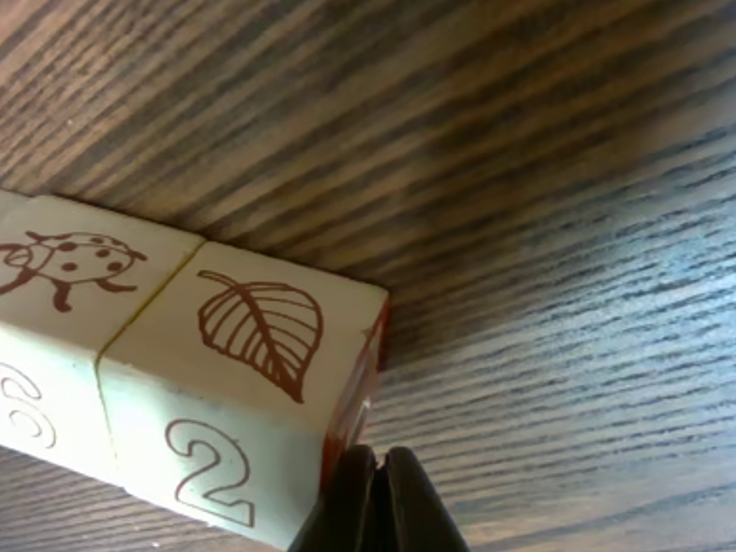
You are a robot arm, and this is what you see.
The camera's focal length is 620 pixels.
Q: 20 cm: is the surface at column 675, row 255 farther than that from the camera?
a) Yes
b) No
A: b
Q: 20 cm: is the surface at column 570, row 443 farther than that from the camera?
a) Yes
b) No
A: b
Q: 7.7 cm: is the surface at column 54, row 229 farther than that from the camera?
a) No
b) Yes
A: b
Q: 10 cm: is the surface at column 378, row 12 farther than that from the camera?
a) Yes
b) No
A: b
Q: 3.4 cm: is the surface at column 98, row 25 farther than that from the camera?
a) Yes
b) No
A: a
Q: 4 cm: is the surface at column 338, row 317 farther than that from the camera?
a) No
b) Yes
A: b
